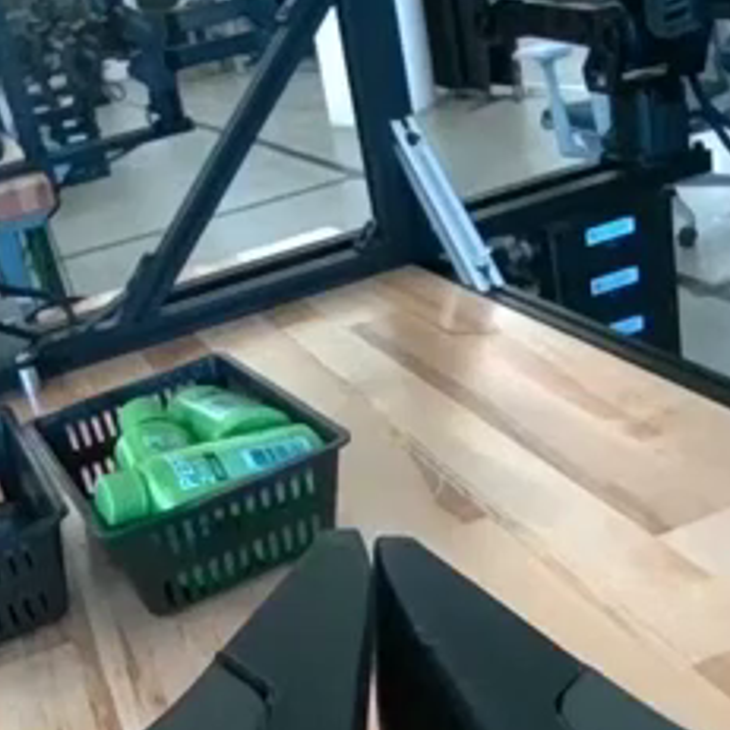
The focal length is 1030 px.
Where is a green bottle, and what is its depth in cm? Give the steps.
Position in the image: (194, 472)
Opposite edges: (95, 506), (313, 433)
Size in pixels = sqrt((313 - 95)^2 + (506 - 433)^2) = 230 px
True size: about 9.8 cm
Depth = focal length * true size / size in pixels = 1030 * 9.8 / 230 = 43.9 cm
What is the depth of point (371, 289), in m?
0.778
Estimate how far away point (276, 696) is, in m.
0.070
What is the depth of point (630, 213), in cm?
85.2
